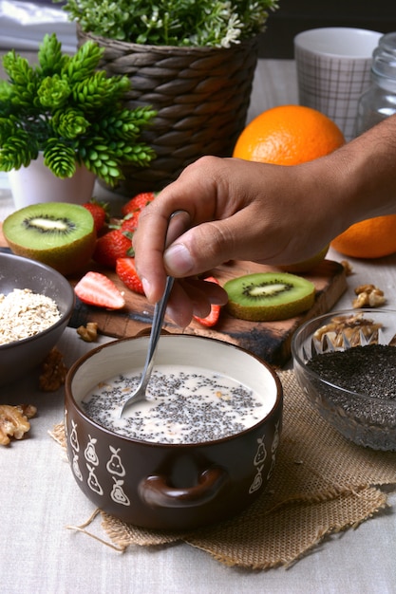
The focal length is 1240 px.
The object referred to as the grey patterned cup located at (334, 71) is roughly 10 centimeters long.
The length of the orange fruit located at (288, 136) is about 8 centimeters.
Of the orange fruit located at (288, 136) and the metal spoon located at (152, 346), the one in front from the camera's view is the metal spoon.
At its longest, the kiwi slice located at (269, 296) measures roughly 6 centimeters.
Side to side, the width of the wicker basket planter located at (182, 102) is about 15 centimeters.
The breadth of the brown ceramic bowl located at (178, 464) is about 11 centimeters.
